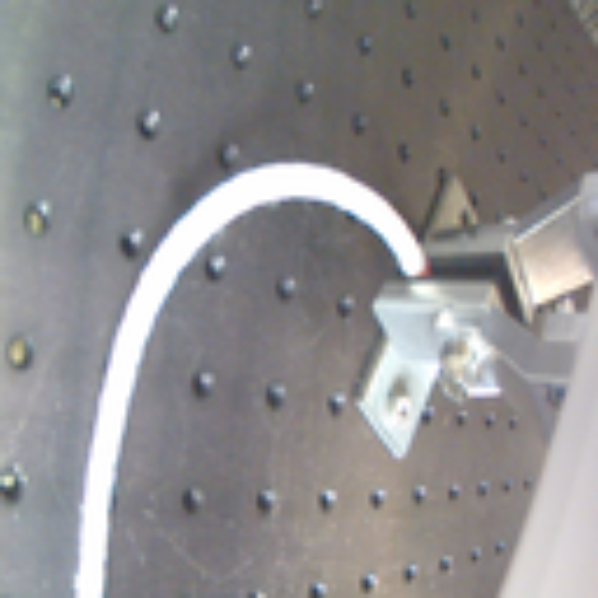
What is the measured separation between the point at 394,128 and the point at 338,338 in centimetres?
6.6

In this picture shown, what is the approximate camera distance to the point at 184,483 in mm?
128

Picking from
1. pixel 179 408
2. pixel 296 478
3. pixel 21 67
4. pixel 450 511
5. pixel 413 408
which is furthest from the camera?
pixel 450 511

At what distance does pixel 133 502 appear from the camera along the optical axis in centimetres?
11.9

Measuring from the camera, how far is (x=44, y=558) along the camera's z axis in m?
0.104

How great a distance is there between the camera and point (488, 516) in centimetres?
21.9

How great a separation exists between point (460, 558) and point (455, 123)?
0.486 ft

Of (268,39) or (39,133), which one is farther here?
(268,39)

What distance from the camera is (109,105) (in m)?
0.117

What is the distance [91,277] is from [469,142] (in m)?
0.171

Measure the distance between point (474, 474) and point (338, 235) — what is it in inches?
4.46

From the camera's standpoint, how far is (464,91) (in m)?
0.212

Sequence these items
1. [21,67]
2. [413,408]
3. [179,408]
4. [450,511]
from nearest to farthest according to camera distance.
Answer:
[21,67] < [179,408] < [413,408] < [450,511]

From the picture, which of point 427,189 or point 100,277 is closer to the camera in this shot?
point 100,277

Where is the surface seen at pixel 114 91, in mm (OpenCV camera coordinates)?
(-47, -40, 118)

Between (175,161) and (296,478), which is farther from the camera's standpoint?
(296,478)

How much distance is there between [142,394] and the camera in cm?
12.2

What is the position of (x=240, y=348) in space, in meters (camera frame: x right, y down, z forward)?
(-0.015, 0.011, 0.139)

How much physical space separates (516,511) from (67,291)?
232 mm

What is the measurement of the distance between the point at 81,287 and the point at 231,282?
1.67 inches

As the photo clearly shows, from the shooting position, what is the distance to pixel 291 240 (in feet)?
0.495

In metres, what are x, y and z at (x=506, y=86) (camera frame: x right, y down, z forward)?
(0.113, -0.085, 0.238)

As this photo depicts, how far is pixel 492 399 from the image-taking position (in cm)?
22.0
